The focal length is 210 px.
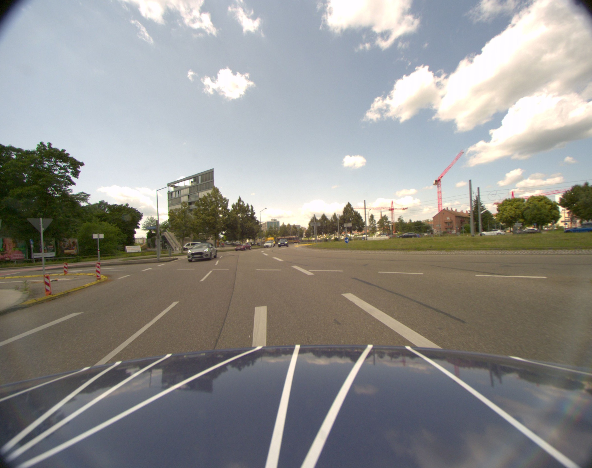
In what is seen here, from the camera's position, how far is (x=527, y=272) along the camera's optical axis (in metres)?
7.13

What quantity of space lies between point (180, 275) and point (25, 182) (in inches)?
1298

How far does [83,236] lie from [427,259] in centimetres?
5112

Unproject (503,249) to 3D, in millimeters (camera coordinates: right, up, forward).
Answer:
(11938, -907, 12204)

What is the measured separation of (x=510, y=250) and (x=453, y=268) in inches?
265

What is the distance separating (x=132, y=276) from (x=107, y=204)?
3264 inches

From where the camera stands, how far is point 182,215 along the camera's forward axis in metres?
38.2

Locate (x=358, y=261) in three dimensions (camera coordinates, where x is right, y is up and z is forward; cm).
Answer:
(363, -159, 1236)

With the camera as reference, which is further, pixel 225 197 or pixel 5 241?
pixel 225 197

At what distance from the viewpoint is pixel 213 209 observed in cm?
4257

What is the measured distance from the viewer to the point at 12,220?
82.9ft

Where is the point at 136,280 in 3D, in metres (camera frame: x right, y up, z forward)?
(-7.94, -2.30, 10.68)

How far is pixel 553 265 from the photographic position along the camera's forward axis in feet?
26.4

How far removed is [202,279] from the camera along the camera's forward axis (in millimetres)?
9656

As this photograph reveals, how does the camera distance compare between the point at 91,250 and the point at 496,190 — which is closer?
the point at 496,190

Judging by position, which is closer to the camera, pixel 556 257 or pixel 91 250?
pixel 556 257

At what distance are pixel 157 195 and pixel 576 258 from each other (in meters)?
39.3

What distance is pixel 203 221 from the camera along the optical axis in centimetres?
4105

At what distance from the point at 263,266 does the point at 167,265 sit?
30.3ft

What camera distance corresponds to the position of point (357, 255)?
1579 cm

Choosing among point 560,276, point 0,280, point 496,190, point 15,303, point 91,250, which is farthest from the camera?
point 91,250

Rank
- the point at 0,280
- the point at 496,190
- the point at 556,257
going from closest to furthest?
the point at 556,257
the point at 0,280
the point at 496,190

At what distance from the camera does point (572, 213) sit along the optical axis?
176 feet
